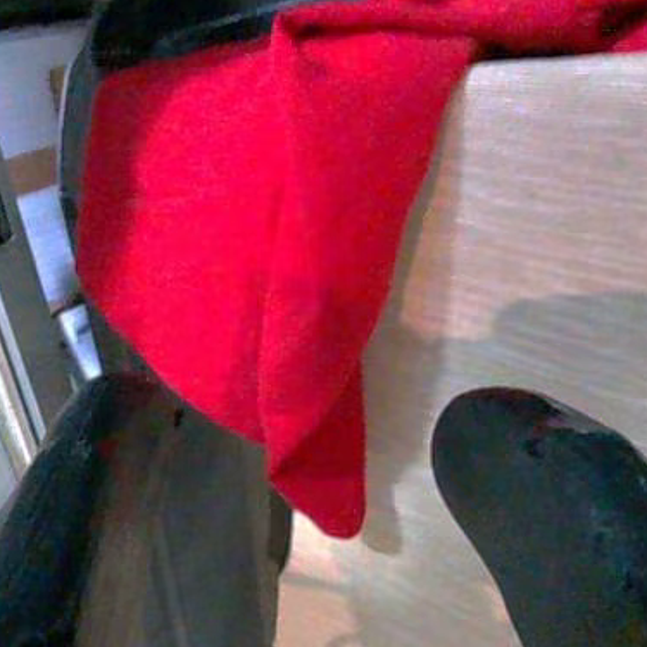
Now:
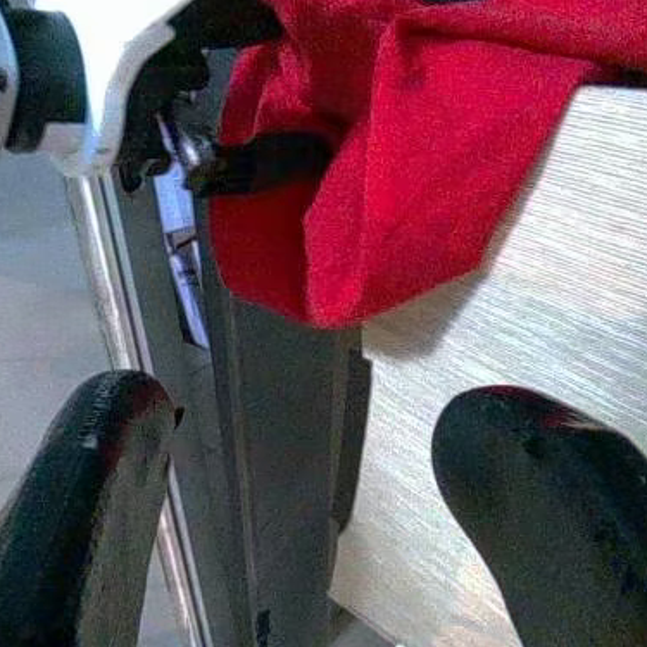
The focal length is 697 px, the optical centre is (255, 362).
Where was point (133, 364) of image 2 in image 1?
[29, 434]
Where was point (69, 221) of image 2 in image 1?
out of view
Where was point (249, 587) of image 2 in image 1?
out of view
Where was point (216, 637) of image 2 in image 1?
out of view
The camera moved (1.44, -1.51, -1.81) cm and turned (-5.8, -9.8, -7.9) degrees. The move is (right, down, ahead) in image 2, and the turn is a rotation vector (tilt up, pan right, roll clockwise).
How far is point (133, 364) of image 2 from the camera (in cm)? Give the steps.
Same point in image 1: (29, 434)
Lens distortion: small
Without the rotation = (29, 434) rotated by (5.8, 9.8, 7.9) degrees = (153, 339)
Disparity in y = 339 − 364 = -25 px
Pixels from centre = 339 − 362 = -23 px
Depth = (focal length × move down − pixels from centre × move ahead) ÷ disparity = (697 × (-1.51) − (-23) × (-1.81)) ÷ (-25) = (-1052.47 − 41.63) ÷ (-25) = -1094.1 ÷ (-25) = 43.8 cm
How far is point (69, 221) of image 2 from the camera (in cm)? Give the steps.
Same point in image 1: out of view, so can't triangulate
Depth ≈ 38.9 cm
